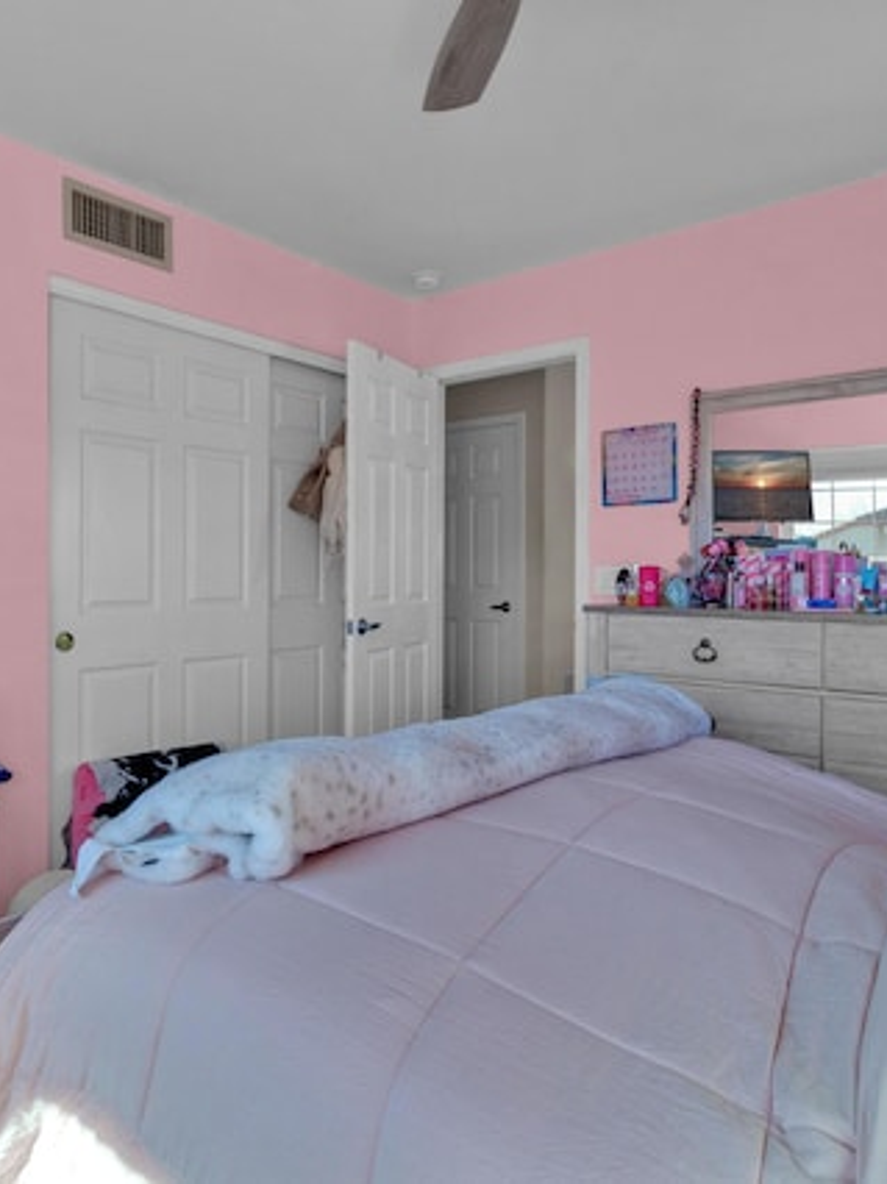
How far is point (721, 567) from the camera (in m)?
2.98
